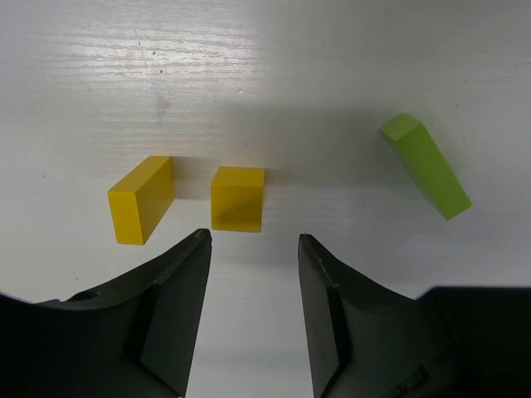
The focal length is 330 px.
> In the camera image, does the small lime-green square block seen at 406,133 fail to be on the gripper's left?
yes
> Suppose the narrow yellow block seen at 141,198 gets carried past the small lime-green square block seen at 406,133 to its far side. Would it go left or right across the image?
right
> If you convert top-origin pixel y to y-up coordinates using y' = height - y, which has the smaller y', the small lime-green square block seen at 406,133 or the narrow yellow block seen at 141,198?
the narrow yellow block
